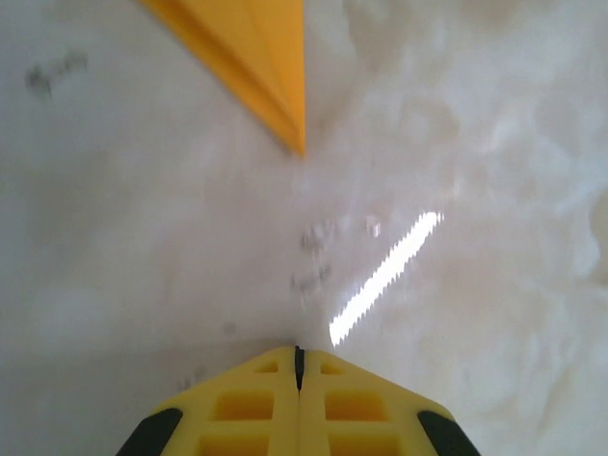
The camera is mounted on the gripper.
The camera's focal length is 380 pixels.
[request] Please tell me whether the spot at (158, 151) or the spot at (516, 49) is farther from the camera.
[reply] The spot at (516, 49)
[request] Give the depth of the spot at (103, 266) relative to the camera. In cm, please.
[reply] 8.6 centimeters
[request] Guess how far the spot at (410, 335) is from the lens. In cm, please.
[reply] 10.3 centimeters
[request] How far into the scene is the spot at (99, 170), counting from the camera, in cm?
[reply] 8.5 centimeters
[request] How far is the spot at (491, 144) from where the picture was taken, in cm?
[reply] 10.7 centimeters
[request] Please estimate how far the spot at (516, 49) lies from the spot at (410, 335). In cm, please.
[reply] 8.6 centimeters
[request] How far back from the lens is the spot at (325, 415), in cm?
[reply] 6.3 centimeters
